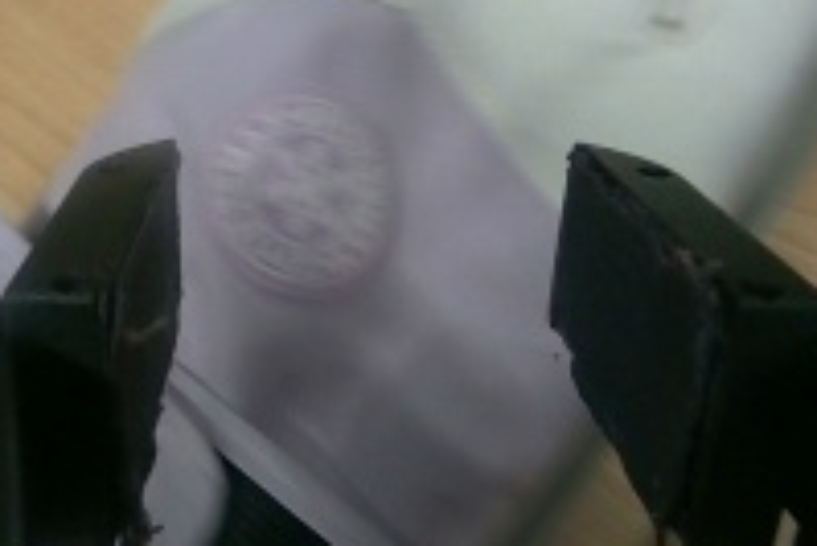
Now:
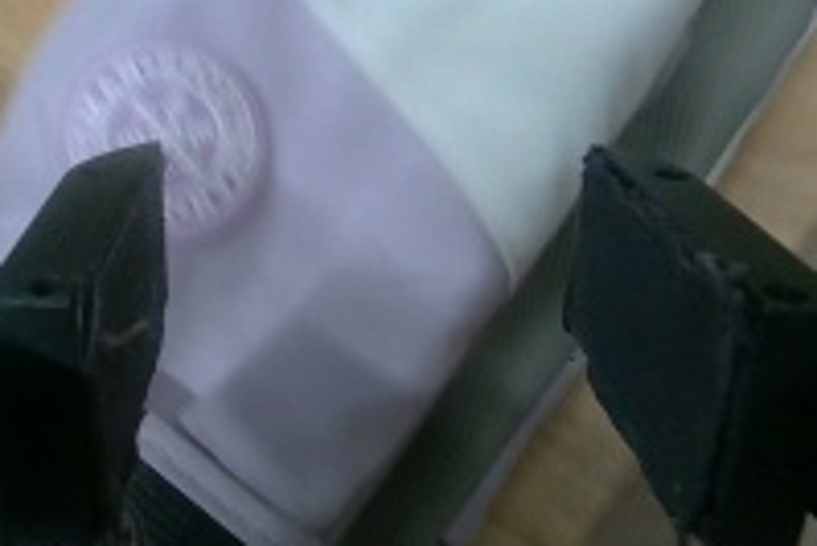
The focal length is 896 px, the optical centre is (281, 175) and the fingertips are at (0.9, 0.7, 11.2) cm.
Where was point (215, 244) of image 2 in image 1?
[352, 296]
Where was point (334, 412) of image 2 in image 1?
[460, 464]
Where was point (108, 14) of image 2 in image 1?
[238, 51]
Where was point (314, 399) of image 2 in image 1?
[442, 452]
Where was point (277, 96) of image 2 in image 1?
[406, 154]
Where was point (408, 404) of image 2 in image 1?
[527, 455]
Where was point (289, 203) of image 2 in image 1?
[414, 258]
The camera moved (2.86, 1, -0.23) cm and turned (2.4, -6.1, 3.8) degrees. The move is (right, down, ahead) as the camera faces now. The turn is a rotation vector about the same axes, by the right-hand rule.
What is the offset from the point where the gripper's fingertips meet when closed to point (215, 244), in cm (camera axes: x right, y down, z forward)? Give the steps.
In image 1: (352, 296)
Lens distortion: small
With the camera's turn undone = (352, 296) rotated by (-2.4, 6.1, -3.8) degrees = (459, 328)
Disparity in x = 459 - 215 = 244 px
Pixels from centre = 459 - 281 = 178 px
Depth = (focal length * move right - pixels from centre * move ahead) / disparity = (896 * 2.86 - 178 * (-0.23)) / 244 = (2562.56 - (-40.94)) / 244 = 2603.5 / 244 = 10.7 cm
Right of the camera = (x - centre x) * depth / focal length = (215 - 281) * 10.7 / 896 = -0.8 cm
Down from the camera = (y - centre y) * depth / focal length = (244 - 175) * 10.7 / 896 = 0.8 cm
From the fingertips = (right, down, depth) - fingertips = (-0.8, 0.8, 10.7) - (0.9, 0.7, 11.2) = (-1.7, 0.1, -0.5) cm
If I closed now, would that point be between the fingertips? yes
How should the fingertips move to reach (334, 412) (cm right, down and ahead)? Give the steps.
In image 1: (460, 464)
Lens distortion: small
With the camera's turn undone = (460, 464) rotated by (-2.4, 6.1, -3.8) degrees = (586, 499)
Disparity in x = 586 - 334 = 252 px
Pixels from centre = 586 - 281 = 305 px
Depth = (focal length * move right - pixels from centre * move ahead) / disparity = (896 * 2.86 - 305 * (-0.23)) / 252 = (2562.56 - (-70.15)) / 252 = 2632.71 / 252 = 10.4 cm
Right of the camera = (x - centre x) * depth / focal length = (334 - 281) * 10.4 / 896 = 0.6 cm
Down from the camera = (y - centre y) * depth / focal length = (412 - 175) * 10.4 / 896 = 2.8 cm
From the fingertips = (right, down, depth) - fingertips = (0.6, 2.8, 10.4) - (0.9, 0.7, 11.2) = (-0.3, 2.1, -0.8) cm
If I closed now, would that point be between the fingertips? maybe
